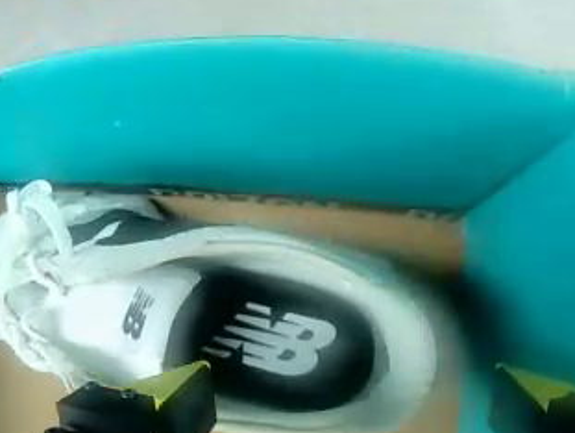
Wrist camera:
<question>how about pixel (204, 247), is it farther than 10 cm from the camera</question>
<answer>yes</answer>
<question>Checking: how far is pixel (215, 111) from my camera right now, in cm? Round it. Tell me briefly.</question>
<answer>Somewhere near 13 cm.</answer>
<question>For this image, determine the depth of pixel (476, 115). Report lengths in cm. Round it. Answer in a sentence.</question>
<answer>Pixel (476, 115) sits about 11 cm away.</answer>
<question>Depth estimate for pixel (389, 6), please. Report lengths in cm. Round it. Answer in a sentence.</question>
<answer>The depth is 27 cm.</answer>
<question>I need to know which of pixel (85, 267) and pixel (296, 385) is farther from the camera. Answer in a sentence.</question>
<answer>It's pixel (296, 385).</answer>
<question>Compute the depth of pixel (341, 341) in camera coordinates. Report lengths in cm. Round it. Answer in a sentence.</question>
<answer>It's 17 cm away.</answer>
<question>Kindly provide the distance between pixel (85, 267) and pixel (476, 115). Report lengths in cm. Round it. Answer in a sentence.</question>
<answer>It comes to 15 cm.</answer>
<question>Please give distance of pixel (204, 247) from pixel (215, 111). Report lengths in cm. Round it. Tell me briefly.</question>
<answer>~5 cm</answer>
